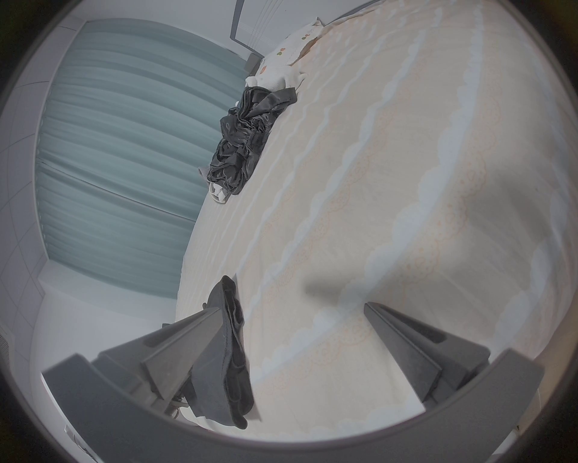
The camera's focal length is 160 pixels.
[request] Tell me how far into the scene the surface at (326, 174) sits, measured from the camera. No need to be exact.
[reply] 0.15 m.
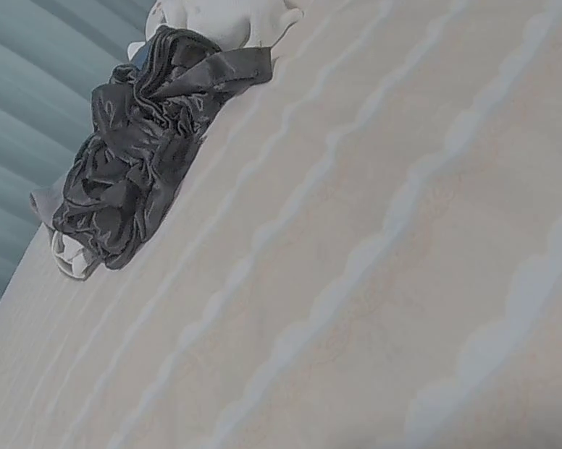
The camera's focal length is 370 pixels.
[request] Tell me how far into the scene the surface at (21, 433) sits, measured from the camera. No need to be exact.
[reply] 0.40 m.
